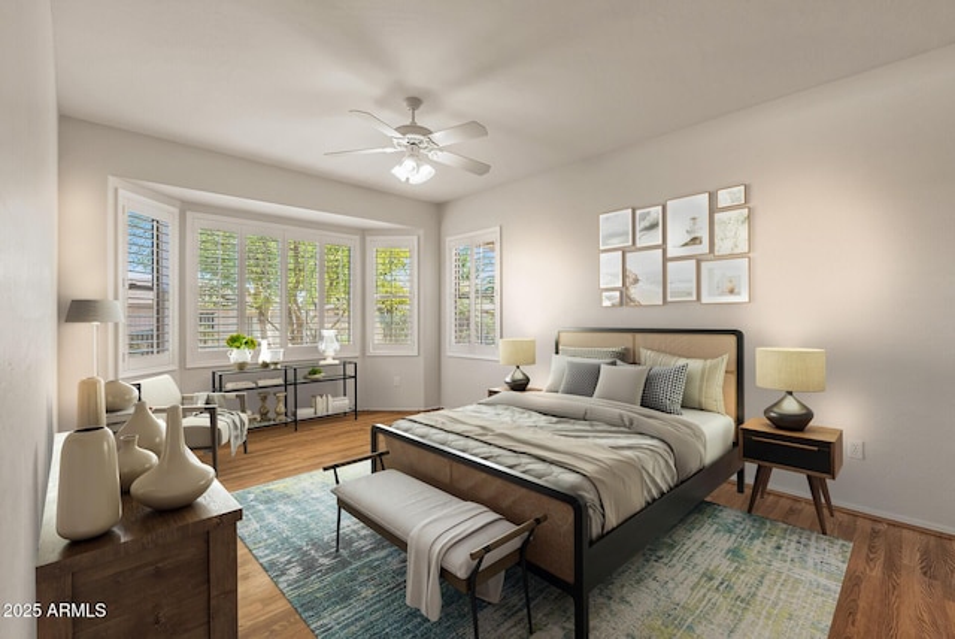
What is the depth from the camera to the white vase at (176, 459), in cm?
135.4
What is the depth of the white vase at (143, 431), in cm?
172.6
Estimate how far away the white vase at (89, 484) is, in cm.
117.6
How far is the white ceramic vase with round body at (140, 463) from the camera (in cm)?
152.1
